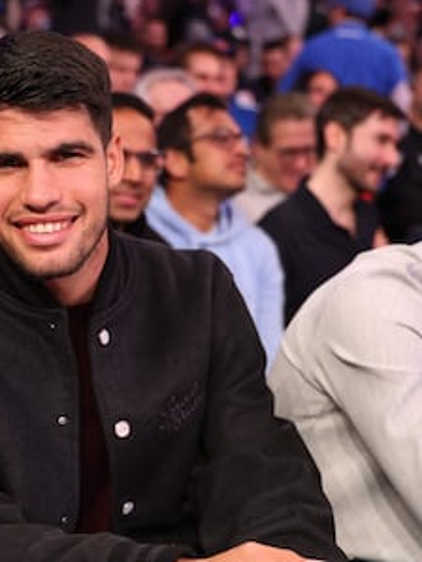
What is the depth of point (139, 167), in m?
3.922
